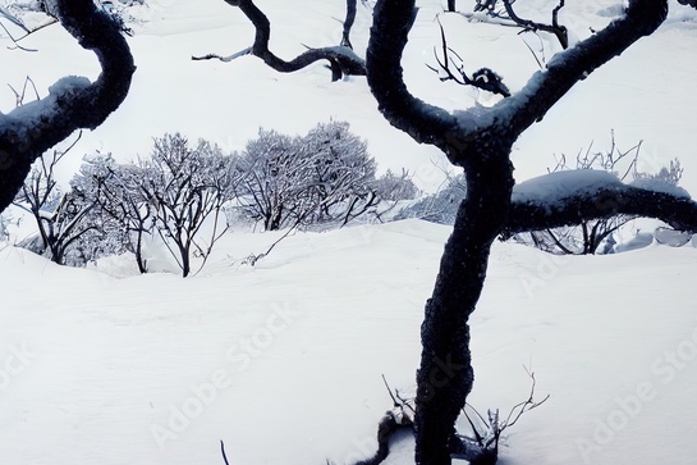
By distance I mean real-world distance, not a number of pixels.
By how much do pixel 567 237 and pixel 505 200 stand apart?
7.71m

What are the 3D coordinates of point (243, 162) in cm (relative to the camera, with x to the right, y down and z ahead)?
(-160, -107, 1143)

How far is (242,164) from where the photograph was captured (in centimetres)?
1139

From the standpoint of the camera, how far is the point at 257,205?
1146 cm

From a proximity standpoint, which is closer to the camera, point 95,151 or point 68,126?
point 68,126

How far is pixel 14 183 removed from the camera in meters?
2.98

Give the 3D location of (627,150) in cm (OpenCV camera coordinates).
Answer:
(389, -116, 1100)

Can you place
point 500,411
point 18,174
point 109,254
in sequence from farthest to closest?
point 109,254, point 500,411, point 18,174

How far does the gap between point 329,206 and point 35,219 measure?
14.4 ft

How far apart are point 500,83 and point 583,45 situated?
2.35 ft

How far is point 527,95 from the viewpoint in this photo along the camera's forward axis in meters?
3.44

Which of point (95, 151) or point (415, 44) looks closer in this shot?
point (95, 151)

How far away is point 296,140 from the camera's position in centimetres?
1188

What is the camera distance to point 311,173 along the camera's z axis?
1159cm

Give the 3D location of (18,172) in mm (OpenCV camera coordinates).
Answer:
(-1328, -242, 2965)

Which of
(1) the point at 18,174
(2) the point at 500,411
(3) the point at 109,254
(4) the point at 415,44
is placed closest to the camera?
(1) the point at 18,174

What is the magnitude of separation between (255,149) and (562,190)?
27.8ft

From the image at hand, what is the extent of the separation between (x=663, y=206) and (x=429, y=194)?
8.61 metres

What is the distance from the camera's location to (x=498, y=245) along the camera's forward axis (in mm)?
8484

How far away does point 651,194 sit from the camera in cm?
388

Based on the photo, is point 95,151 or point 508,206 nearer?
point 508,206

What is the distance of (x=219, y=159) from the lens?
11076mm

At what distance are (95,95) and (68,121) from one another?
0.51 feet
